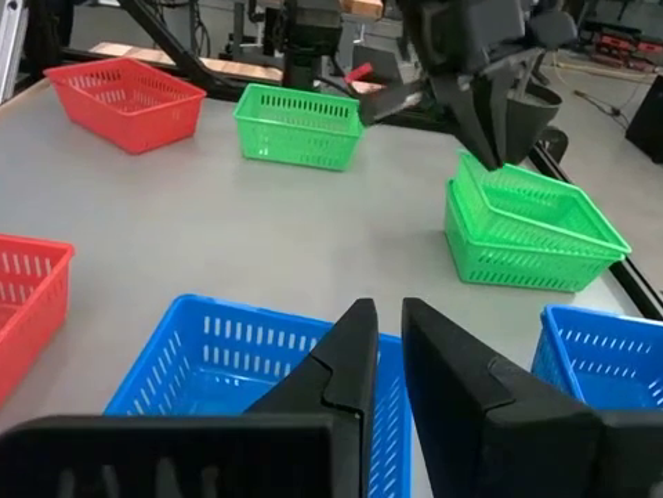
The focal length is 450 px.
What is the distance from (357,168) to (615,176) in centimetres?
267.1

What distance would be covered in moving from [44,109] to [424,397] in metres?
0.65

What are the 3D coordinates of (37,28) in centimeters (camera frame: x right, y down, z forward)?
(-38.8, -29.2, 61.7)

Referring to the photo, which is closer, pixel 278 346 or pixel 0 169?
pixel 278 346

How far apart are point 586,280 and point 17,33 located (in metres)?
0.73

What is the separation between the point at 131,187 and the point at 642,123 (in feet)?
11.54

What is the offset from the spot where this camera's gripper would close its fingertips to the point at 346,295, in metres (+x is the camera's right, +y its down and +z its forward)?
(-0.004, 0.021, 0.278)

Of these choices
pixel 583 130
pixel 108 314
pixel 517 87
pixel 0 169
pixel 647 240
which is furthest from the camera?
pixel 583 130

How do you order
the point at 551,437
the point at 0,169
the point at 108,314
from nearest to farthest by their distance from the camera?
the point at 551,437 < the point at 108,314 < the point at 0,169

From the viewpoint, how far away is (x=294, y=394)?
64 millimetres

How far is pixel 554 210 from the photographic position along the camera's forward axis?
18.53 inches

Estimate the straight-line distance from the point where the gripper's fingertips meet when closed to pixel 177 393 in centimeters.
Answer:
22.1

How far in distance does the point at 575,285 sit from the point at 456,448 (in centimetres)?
40.7

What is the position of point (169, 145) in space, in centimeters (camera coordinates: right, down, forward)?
(-19.2, -12.2, 54.8)

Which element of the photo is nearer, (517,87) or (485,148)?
(485,148)

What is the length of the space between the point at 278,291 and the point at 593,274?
0.29m

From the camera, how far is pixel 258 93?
60.2cm

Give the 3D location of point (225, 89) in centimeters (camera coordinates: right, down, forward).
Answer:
(-15.4, -23.4, 67.4)

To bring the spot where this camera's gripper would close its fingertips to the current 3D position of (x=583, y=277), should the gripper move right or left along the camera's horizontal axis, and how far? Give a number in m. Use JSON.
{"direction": "right", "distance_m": 0.219}

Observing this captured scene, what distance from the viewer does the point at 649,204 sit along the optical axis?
2.40 meters

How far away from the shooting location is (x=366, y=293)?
39.1 centimetres

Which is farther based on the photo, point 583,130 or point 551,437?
point 583,130

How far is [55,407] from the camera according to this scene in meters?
0.28

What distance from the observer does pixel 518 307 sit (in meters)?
0.40

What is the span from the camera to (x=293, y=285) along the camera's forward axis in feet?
1.27

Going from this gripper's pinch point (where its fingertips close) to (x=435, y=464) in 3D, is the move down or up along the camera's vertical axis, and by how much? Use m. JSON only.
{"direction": "down", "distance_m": 0.021}

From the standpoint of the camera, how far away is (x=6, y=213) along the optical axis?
41.2cm
